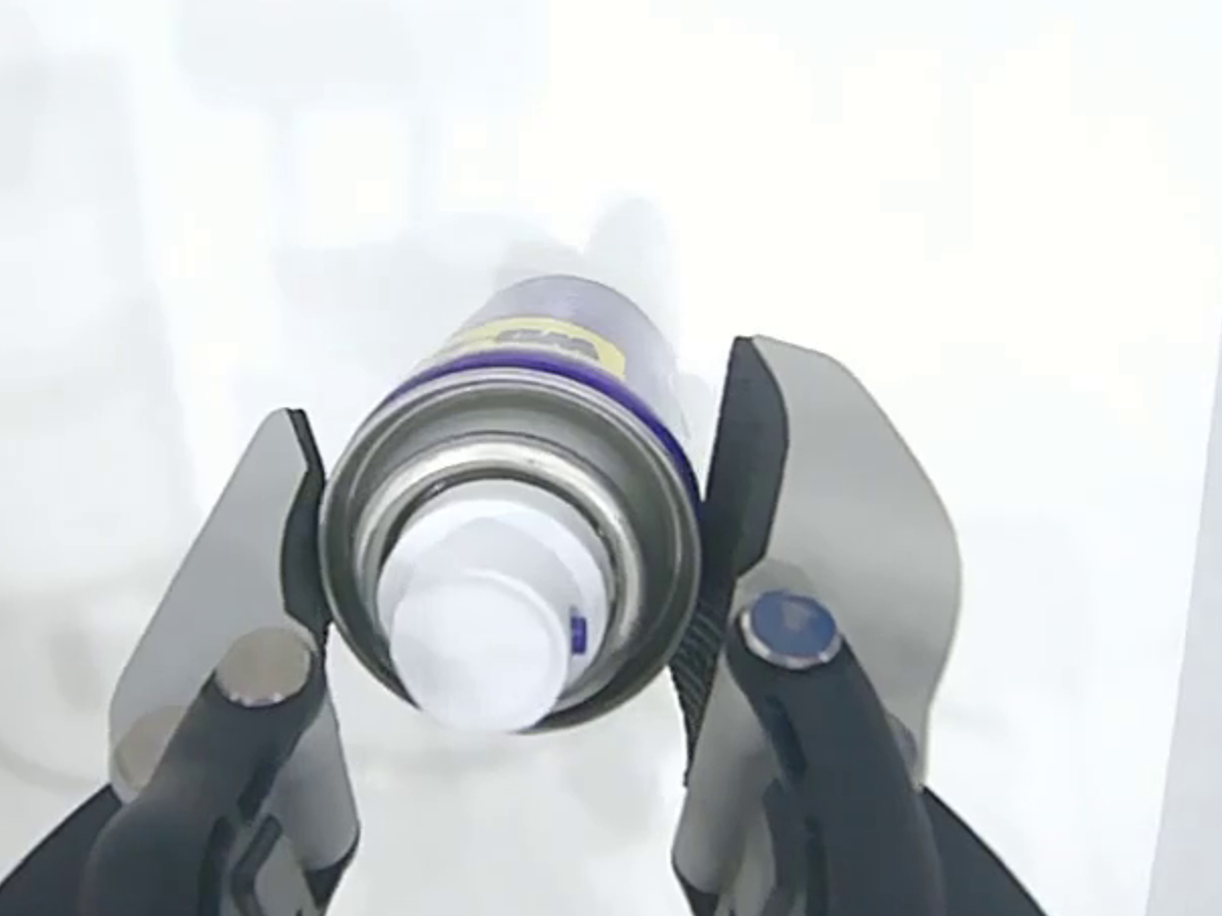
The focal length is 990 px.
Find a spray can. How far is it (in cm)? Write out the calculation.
Pixel: (515, 505)
Endpoints: (324, 522), (695, 488)
Apparent span = √((695 − 324)² + (522 − 488)²) = 373 px
Physical span ≈ 3.8 cm
Distance from the camera = focal length × physical span / apparent span = 990 × 3.8 / 373 = 10.1 cm
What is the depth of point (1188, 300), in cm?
19.8
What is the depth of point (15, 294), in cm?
20.4
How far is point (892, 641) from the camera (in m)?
0.09
